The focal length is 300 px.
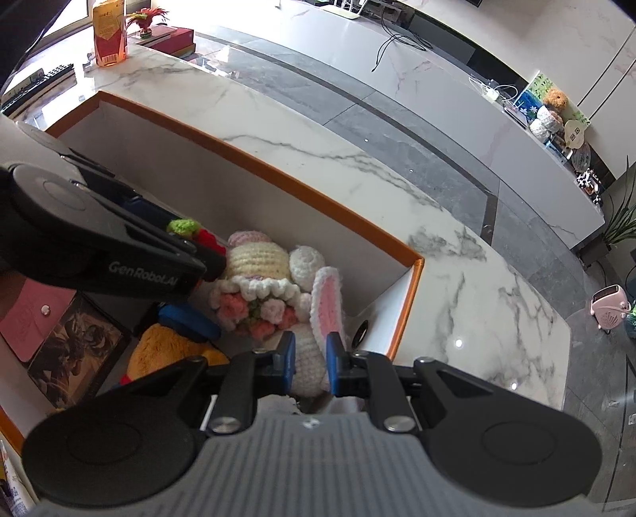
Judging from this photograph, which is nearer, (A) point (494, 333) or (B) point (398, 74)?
(A) point (494, 333)

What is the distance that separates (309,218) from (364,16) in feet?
5.555

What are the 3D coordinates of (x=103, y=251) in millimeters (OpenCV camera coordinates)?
(-59, -5, 69)

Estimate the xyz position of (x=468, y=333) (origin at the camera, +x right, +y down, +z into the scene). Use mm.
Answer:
(174, 74, 297)

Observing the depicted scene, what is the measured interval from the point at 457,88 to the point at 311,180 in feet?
4.134

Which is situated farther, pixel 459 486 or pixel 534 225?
pixel 534 225

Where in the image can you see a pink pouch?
(31, 313)

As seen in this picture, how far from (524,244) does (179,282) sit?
1.410 metres

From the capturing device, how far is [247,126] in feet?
1.172

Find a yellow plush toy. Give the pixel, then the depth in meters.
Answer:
(158, 350), 0.158 meters

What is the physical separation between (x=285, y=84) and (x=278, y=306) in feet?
4.271

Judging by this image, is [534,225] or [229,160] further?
[534,225]

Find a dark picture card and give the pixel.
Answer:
(75, 350)

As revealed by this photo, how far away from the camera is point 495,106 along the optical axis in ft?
3.439

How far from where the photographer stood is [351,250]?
194 millimetres

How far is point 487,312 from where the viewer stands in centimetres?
31.9

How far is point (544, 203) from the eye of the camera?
47.16 inches

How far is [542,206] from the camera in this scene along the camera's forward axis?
3.985ft

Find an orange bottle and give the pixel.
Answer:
(109,31)

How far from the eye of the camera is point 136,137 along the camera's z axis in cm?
20.2

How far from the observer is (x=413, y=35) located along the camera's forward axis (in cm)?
121.7
